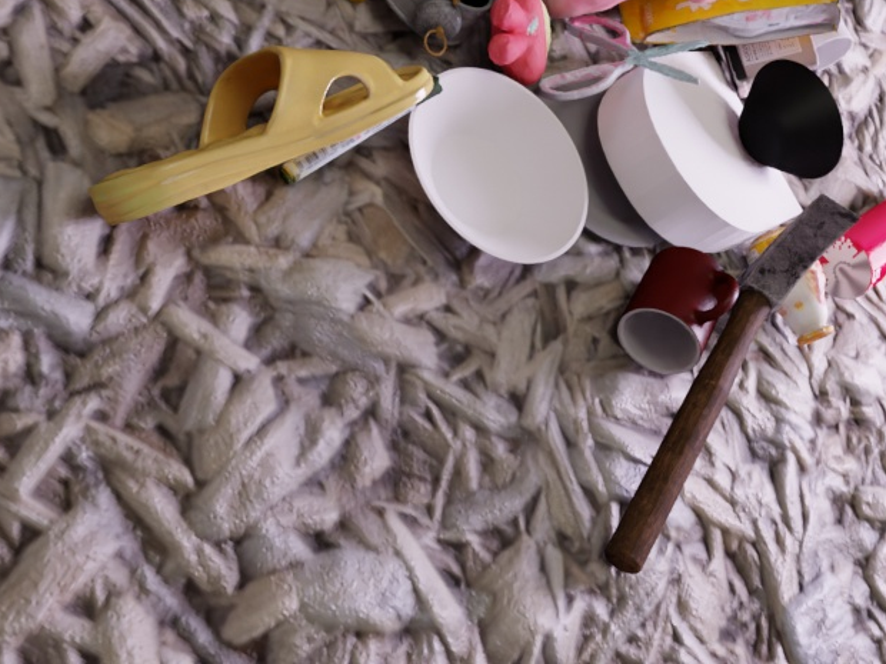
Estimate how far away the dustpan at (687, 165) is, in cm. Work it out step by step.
Endpoints: (633, 70), (744, 244)
Real size ≈ 19.7 cm
Size in the image = √((744 − 633)² + (244 − 70)²) = 206 px
Focal length ≈ 1310 px
Depth = focal length × real size ÷ size in the image = 1310 × 19.7 ÷ 206 = 125.3 cm
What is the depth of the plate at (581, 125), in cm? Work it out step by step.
Endpoints: (588, 66), (619, 245)
Real size ≈ 16.5 cm
Size in the image = √((619 − 588)² + (245 − 66)²) = 182 px
Depth = focal length × real size ÷ size in the image = 1310 × 16.5 ÷ 182 = 118.8 cm
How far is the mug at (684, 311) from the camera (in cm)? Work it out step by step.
Endpoints: (709, 254), (643, 368)
Real size ≈ 11.0 cm
Size in the image = √((709 − 643)² + (368 − 254)²) = 132 px
Depth = focal length × real size ÷ size in the image = 1310 × 11.0 ÷ 132 = 109.2 cm
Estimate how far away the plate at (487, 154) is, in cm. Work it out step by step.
Endpoints: (498, 72), (498, 258)
Real size ≈ 15.1 cm
Size in the image = 258 − 72 = 186 px
Depth = focal length × real size ÷ size in the image = 1310 × 15.1 ÷ 186 = 106.3 cm
